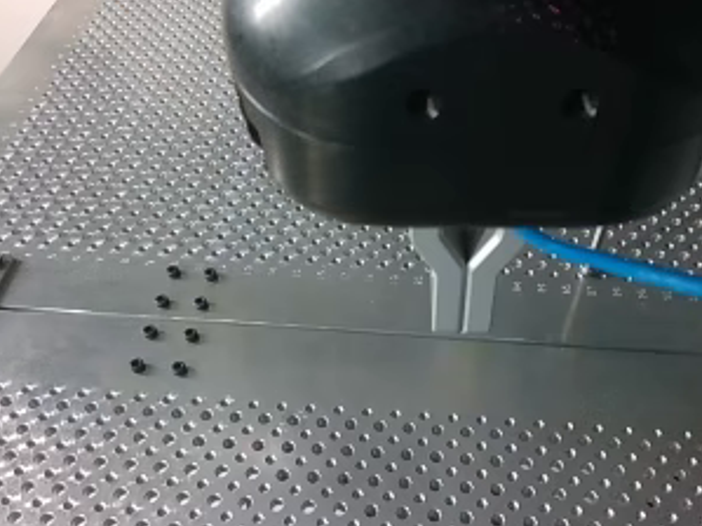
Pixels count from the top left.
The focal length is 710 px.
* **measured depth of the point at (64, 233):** 62.6 cm
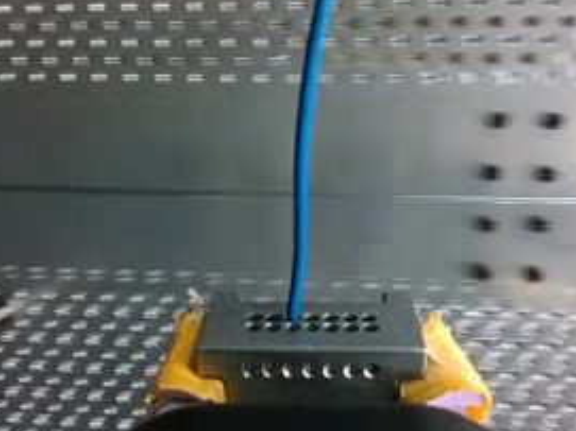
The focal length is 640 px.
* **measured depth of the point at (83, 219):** 41.6 cm
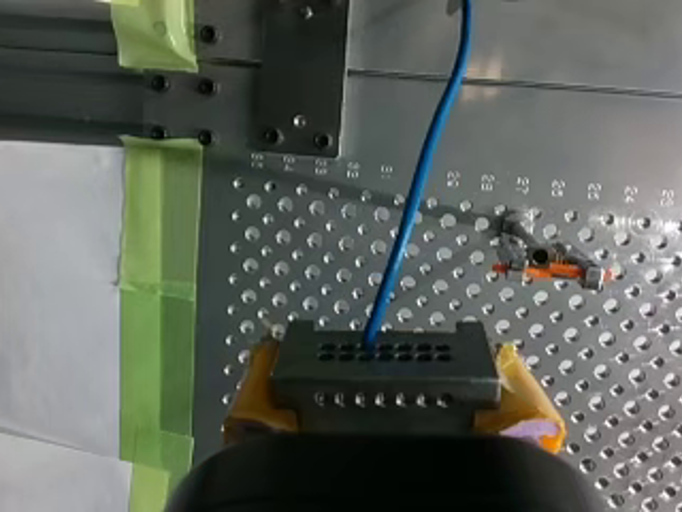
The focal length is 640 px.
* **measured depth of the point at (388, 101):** 37.6 cm
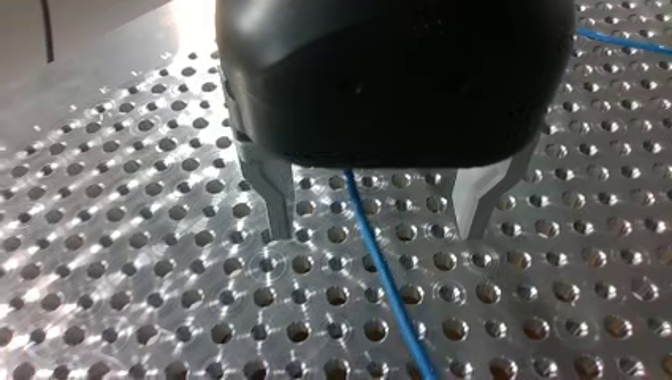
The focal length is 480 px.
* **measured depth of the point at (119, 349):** 17.9 cm
